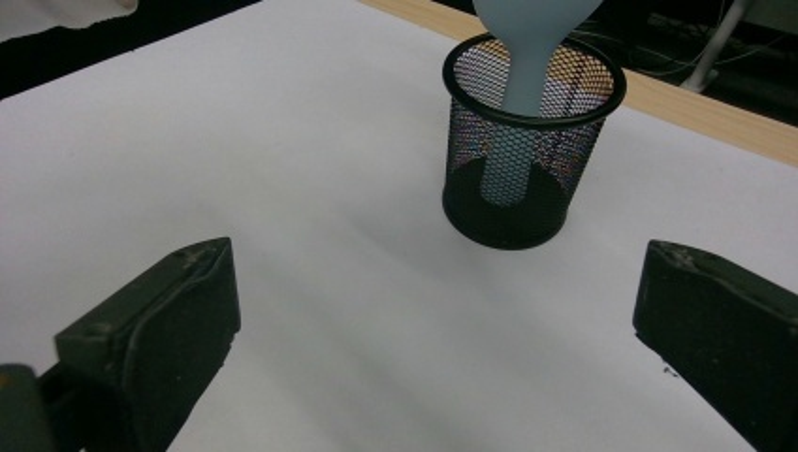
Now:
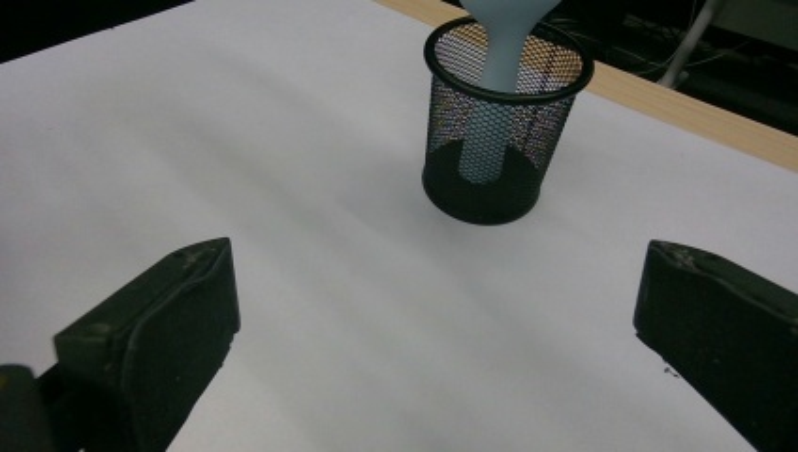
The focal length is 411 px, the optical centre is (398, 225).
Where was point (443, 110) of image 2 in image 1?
[463, 132]
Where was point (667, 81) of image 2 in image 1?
[695, 81]
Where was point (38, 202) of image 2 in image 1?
[60, 229]
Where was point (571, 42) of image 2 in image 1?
[601, 58]
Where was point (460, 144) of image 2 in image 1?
[482, 167]
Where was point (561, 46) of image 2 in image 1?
[588, 61]
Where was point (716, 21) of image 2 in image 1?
[747, 17]
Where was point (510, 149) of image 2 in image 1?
[536, 173]
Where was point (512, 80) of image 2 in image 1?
[537, 98]
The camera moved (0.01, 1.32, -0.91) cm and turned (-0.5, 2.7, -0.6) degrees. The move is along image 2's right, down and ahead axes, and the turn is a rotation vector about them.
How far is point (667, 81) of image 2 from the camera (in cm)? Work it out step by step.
Match in image 1: (695, 81)
Lens distortion: small
Corrected for the turn = (695, 81) rotated by (0.5, -2.7, 0.6) degrees = (669, 85)
Shift in y = 85 - 81 = 4 px, too small to triangulate
Estimated depth ~ 145.3 cm
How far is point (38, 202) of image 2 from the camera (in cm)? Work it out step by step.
Match in image 1: (60, 229)
Lens distortion: small
Corrected for the turn = (60, 229) rotated by (0.5, -2.7, 0.6) degrees = (26, 222)
Shift in y = 222 - 202 = 20 px
Pixels from centre = 222 - 225 = -3 px
Depth = (focal length * move down - pixels from centre * move ahead) / shift = (411 * 1.32 - (-3) * (-0.91)) / 20 = (542.52 - 2.73) / 20 = 539.79 / 20 = 27.0 cm
